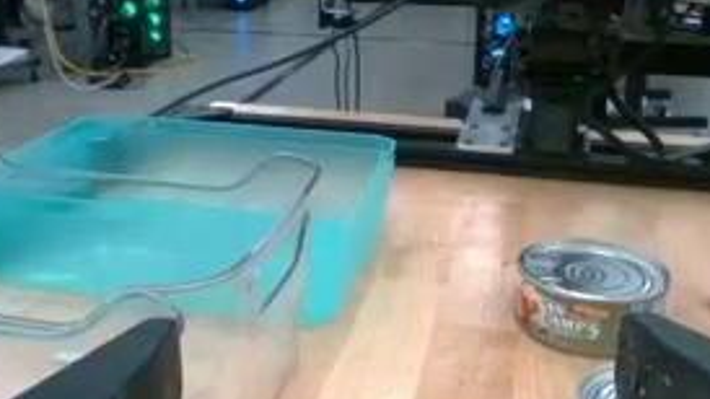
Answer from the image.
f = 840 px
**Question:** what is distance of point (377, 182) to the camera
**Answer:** Maybe 574 millimetres.

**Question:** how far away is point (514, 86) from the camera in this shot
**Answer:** I'd estimate 839 millimetres.

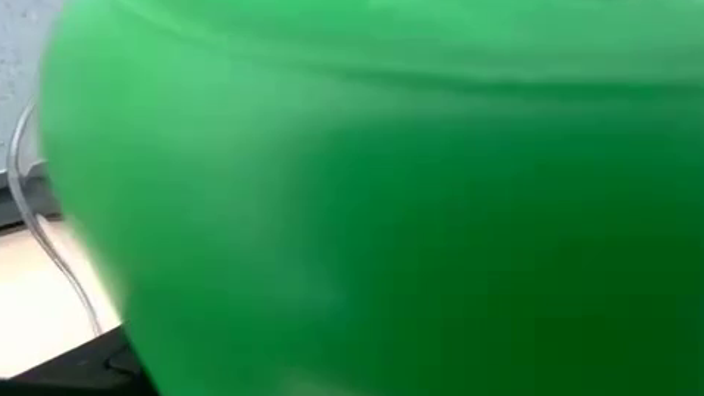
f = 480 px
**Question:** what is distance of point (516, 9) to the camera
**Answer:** Maybe 239 millimetres.

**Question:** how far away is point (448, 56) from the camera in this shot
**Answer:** I'd estimate 221 millimetres.

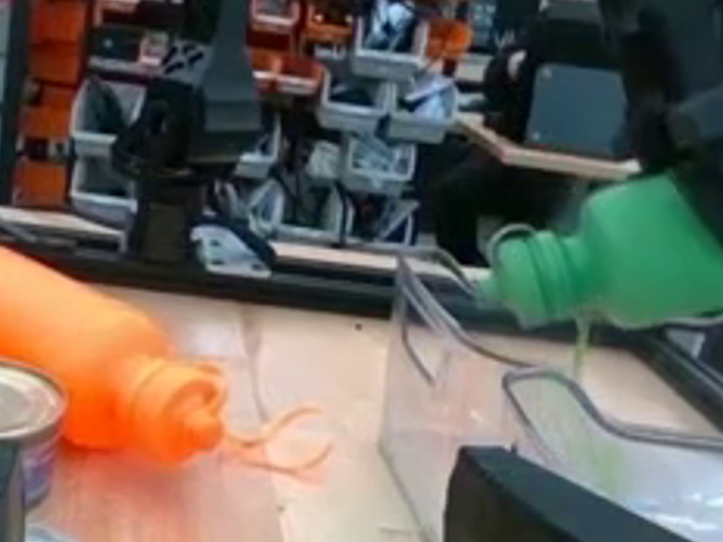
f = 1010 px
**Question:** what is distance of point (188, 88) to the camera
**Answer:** Maybe 698 millimetres.

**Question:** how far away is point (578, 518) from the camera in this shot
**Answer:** I'd estimate 90 millimetres.

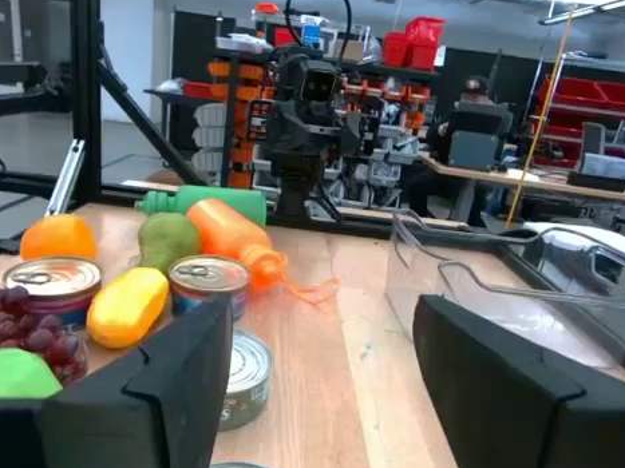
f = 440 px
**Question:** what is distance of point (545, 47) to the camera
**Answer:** Maybe 4554 millimetres.

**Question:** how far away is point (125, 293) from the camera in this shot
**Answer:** I'd estimate 379 millimetres.

